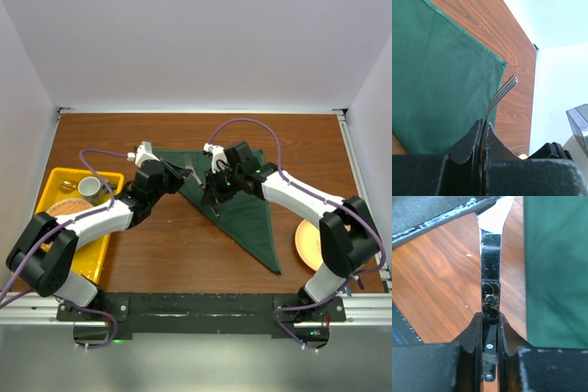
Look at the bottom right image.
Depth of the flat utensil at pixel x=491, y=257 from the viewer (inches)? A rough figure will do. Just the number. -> 4
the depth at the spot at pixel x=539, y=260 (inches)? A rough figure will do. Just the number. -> 8
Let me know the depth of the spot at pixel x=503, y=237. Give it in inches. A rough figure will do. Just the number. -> 9
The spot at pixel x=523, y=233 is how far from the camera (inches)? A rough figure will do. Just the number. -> 9
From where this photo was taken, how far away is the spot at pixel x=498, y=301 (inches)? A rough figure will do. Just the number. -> 4
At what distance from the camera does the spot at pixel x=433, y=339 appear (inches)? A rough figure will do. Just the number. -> 14
